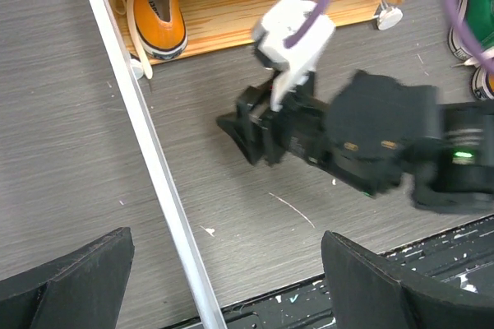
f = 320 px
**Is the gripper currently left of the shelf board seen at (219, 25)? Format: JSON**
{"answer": false}

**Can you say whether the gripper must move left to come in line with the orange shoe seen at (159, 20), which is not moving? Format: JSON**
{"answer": true}

